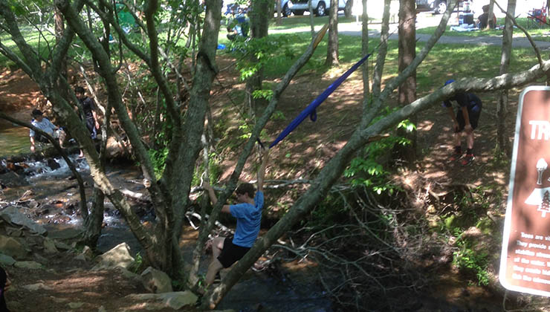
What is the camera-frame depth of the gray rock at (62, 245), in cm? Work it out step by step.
Edge pixels: (53, 240), (71, 246)
Physical span across the view: about 25.6 cm
Span in the image = sqrt((71 - 53)^2 + (246 - 240)^2) = 19 px
Focal length: about 520 px
Distance = focal length * physical span / span in the image = 520 * 25.6 / 19 = 700.6 cm
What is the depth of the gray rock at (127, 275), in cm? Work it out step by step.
Edge pixels: (116, 268), (140, 280)
Physical span across the view: about 29.0 cm
Span in the image = sqrt((140 - 116)^2 + (280 - 268)^2) = 27 px
Distance = focal length * physical span / span in the image = 520 * 29.0 / 27 = 558.5 cm
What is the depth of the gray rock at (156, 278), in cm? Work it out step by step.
Edge pixels: (140, 280), (171, 280)
Physical span across the view: about 29.1 cm
Span in the image = 171 - 140 = 31 px
Distance = focal length * physical span / span in the image = 520 * 29.1 / 31 = 488.1 cm
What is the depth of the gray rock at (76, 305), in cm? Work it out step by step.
Edge pixels: (67, 304), (83, 304)
Physical span across the view: about 13.8 cm
Span in the image = 83 - 67 = 16 px
Distance = focal length * physical span / span in the image = 520 * 13.8 / 16 = 448.5 cm
